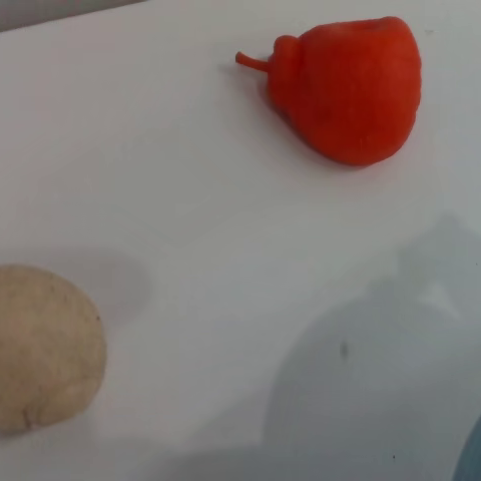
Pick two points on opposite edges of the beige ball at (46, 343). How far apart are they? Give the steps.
Actual span ≈ 5.3 cm
Edges: (46, 272), (46, 425)
Apparent span = 425 − 272 = 153 px
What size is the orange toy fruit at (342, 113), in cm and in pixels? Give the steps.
Actual span ≈ 7.6 cm
Edges: (319, 26), (357, 165)
Apparent span = √((357 − 319)² + (165 − 26)²) = 144 px
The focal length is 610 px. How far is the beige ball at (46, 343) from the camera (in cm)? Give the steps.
Distance from the camera = focal length × actual span / apparent span = 610 × 5.3 / 153 = 21.1 cm
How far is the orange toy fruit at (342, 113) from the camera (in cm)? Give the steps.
Distance from the camera = focal length × actual span / apparent span = 610 × 7.6 / 144 = 32.2 cm
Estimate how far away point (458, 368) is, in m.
0.313
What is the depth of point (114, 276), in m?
0.270
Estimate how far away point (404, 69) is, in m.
0.311
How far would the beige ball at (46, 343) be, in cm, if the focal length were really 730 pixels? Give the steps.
Distance from the camera = focal length × actual span / apparent span = 730 × 5.3 / 153 = 25.3 cm
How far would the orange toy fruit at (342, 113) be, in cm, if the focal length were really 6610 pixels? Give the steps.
Distance from the camera = focal length × actual span / apparent span = 6610 × 7.6 / 144 = 348.9 cm
